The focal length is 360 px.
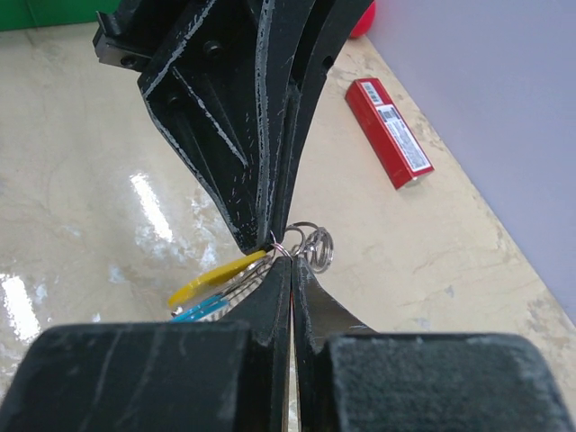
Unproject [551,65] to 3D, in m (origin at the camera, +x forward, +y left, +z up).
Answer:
(0.464, -0.340, 0.207)

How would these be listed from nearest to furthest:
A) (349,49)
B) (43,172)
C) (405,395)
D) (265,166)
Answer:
(405,395) → (265,166) → (43,172) → (349,49)

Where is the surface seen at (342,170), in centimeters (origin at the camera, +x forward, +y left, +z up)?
(53.3, -7.1, 7.6)

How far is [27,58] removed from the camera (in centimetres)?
44.5

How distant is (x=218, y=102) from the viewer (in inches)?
5.60

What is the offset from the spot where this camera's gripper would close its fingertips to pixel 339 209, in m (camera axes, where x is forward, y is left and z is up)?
(0.355, -0.065, 0.035)

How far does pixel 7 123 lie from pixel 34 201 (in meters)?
0.11

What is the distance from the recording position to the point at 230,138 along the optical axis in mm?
140

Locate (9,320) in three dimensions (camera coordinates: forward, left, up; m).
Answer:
(0.335, 0.274, -0.095)

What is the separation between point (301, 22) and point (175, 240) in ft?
1.12

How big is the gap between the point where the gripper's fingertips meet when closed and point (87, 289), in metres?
0.31

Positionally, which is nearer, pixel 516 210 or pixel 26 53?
pixel 26 53

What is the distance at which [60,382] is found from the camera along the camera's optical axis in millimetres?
31

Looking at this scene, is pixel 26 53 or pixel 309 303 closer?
pixel 309 303

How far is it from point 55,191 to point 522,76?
2.052 ft

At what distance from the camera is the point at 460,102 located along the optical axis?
58.3 centimetres

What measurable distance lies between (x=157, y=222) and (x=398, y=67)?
20.24 inches

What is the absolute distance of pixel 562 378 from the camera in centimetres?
51.1

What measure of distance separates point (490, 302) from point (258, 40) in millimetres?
541

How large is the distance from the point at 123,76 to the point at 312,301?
501 mm

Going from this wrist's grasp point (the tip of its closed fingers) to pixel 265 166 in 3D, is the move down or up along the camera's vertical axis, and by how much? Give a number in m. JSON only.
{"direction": "up", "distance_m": 0.039}

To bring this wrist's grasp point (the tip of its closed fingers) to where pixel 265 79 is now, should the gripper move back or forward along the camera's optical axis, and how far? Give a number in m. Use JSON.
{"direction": "back", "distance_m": 0.029}

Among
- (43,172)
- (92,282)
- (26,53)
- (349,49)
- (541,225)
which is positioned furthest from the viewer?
(349,49)

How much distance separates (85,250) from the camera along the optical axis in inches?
14.97

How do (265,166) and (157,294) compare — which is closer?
(265,166)

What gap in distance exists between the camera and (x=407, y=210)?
54.3cm

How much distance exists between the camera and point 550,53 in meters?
0.46
